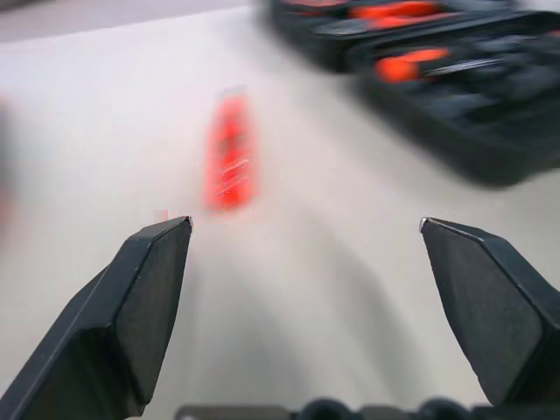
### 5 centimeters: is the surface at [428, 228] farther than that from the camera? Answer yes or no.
yes

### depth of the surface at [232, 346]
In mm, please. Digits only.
109

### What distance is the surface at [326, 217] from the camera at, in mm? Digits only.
150

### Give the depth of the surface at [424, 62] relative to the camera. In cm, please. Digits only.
22.5

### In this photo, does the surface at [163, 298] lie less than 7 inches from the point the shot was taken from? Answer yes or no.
yes

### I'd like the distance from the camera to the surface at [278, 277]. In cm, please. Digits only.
12.9

